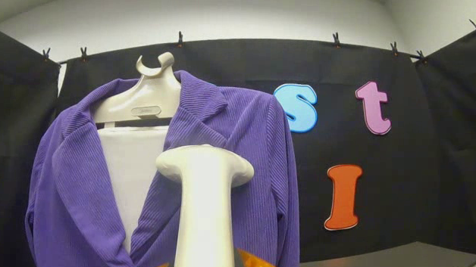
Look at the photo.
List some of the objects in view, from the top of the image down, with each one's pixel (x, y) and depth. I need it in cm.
1. white clothes hanger: [156, 94], 39.2 cm
2. blue letter s: [296, 100], 101.7 cm
3. orange letter I: [344, 178], 95.1 cm

